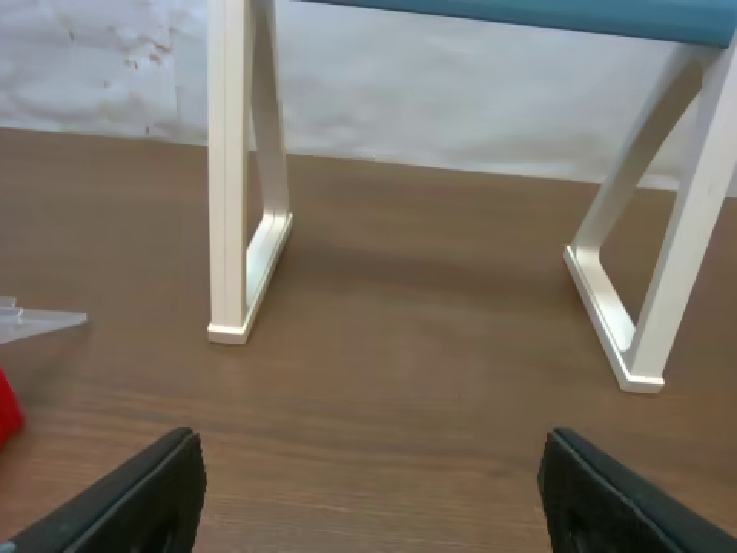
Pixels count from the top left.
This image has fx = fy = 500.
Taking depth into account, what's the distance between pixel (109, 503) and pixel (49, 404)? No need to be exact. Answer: The Euclidean distance from pixel (109, 503) to pixel (49, 404) measures 11 in.
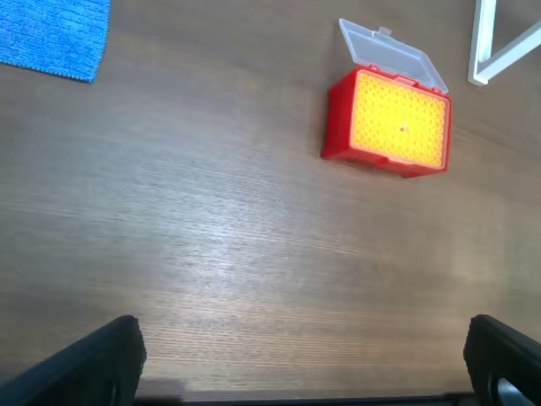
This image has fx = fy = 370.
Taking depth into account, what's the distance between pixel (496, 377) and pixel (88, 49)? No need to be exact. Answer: The Euclidean distance from pixel (496, 377) to pixel (88, 49) measures 14 in.
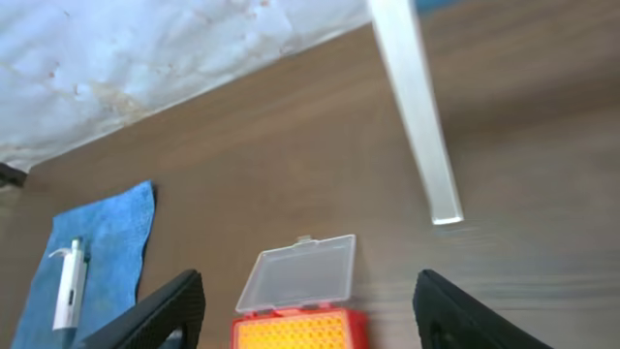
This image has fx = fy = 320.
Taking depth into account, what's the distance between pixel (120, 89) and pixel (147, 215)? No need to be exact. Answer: The Euclidean distance from pixel (120, 89) to pixel (147, 215) measures 10 in.
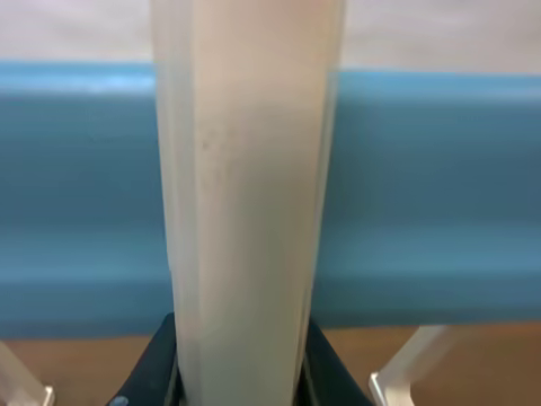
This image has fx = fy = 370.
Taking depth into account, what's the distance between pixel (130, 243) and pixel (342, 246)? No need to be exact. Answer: The Euclidean distance from pixel (130, 243) to pixel (342, 246) measures 2 in.
